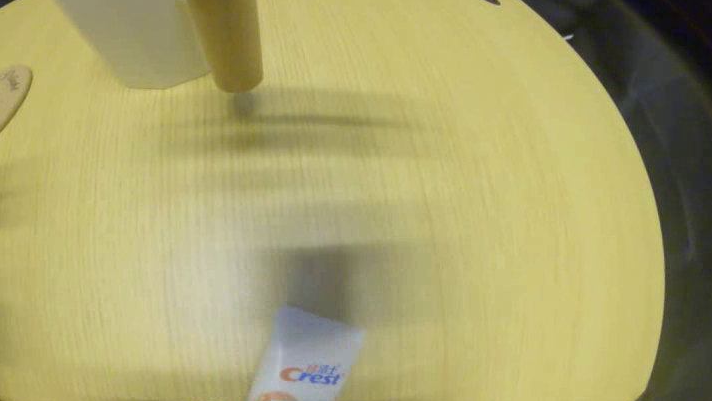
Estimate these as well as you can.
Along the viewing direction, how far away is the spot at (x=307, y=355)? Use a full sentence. The range from the camera to the spot at (x=307, y=355) is 4.2 inches.
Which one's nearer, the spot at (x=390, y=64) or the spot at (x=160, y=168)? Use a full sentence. Out of the spot at (x=390, y=64) and the spot at (x=160, y=168), closest to the camera is the spot at (x=160, y=168).
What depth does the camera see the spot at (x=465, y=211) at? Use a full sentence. Looking through the camera, the spot at (x=465, y=211) is about 6.1 inches away.
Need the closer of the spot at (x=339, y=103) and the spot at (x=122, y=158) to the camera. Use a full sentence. From the camera's viewpoint, the closer of the spot at (x=339, y=103) and the spot at (x=122, y=158) is the spot at (x=122, y=158).
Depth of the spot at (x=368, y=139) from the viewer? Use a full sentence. The distance from the camera to the spot at (x=368, y=139) comes out to 6.0 inches.
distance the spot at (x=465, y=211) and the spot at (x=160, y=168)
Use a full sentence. The real-world distance between the spot at (x=465, y=211) and the spot at (x=160, y=168) is approximately 5.4 inches.
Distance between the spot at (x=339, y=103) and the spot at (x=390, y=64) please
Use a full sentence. The distance from the spot at (x=339, y=103) to the spot at (x=390, y=64) is 2.0 inches.
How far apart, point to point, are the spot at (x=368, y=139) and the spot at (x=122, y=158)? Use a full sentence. The distance of the spot at (x=368, y=139) from the spot at (x=122, y=158) is about 4.3 inches.
